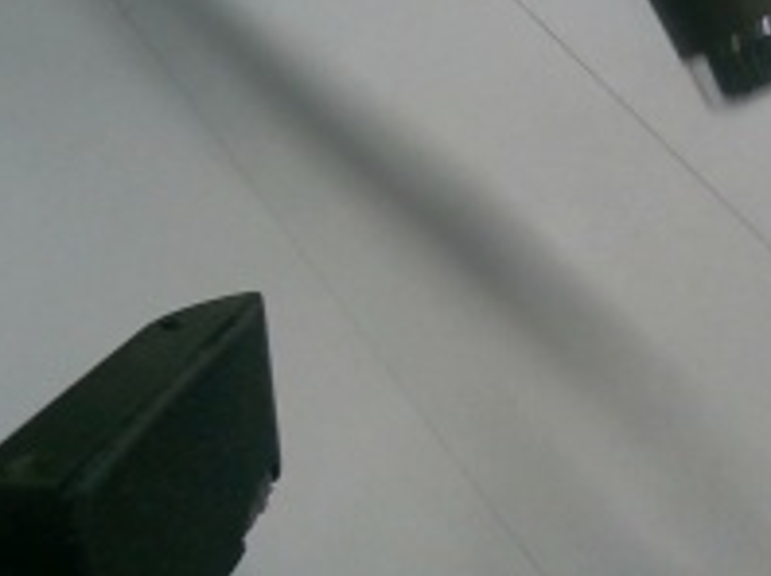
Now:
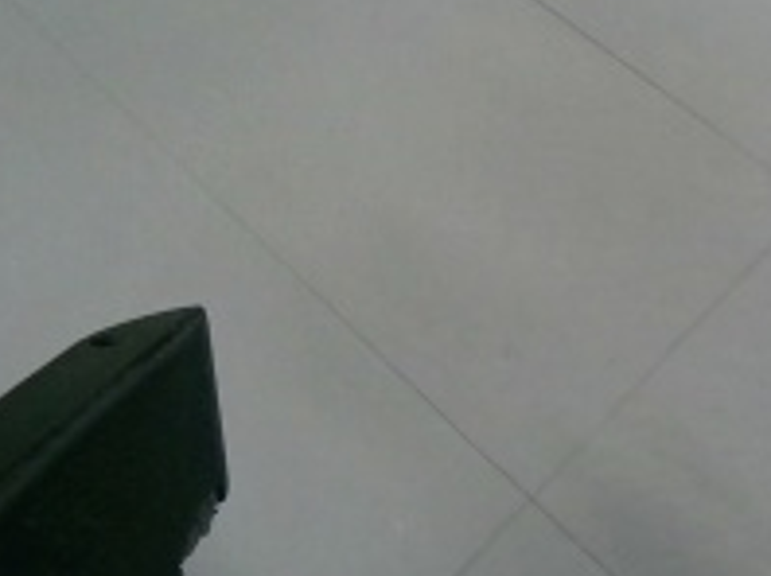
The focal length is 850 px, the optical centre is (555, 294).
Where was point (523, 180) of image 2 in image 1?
[734, 439]
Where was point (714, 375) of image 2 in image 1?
out of view
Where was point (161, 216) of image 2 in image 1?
[367, 425]
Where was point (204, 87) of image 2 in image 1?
[418, 287]
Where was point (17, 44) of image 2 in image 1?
[241, 214]
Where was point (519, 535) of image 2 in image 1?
out of view
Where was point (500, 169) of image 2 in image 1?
[710, 422]
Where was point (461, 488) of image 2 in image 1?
out of view
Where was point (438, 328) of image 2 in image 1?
out of view
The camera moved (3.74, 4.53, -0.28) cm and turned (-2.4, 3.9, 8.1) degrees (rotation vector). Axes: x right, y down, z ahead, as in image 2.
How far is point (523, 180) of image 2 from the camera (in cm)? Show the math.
Match in image 1: (734, 439)
Lens distortion: small
Corrected for the turn = (734, 439) rotated by (2.4, -3.9, -8.1) degrees = (689, 379)
Shift in y = 379 − 180 = 199 px
Pixels from centre = 379 − 294 = 85 px
Depth = (focal length × move down − pixels from centre × move ahead) / shift = (850 × 4.53 − 85 × (-0.28)) / 199 = (3850.5 − (-23.8)) / 199 = 3874.3 / 199 = 19.5 cm
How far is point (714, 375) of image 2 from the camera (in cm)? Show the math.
Match in image 1: out of view, so can't triangulate
Depth by eye ≈ 17.6 cm
